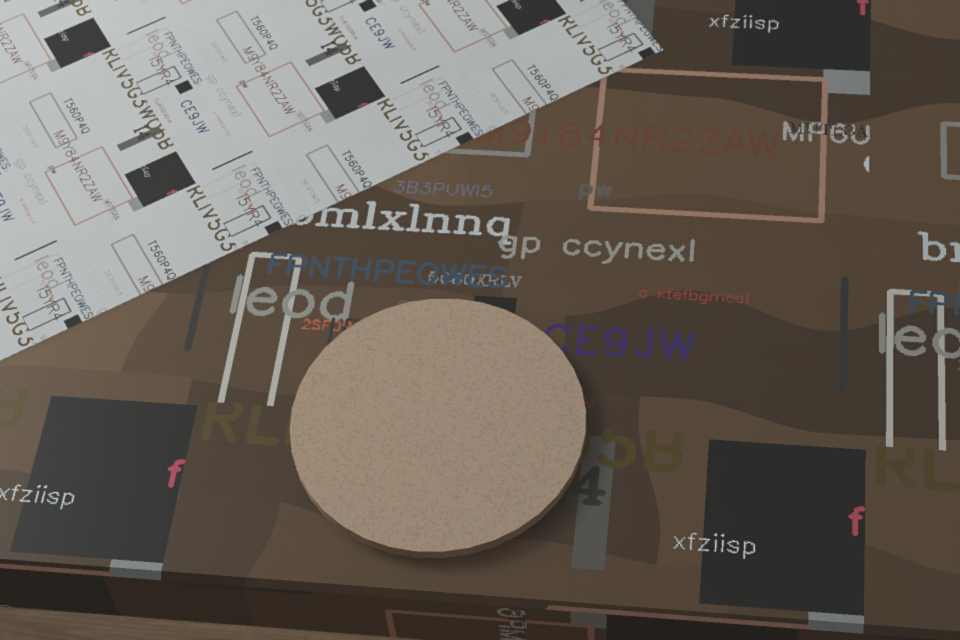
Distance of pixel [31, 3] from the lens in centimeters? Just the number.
73.6
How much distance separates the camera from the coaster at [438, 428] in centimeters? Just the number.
62.3
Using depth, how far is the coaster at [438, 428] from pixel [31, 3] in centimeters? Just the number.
23.3
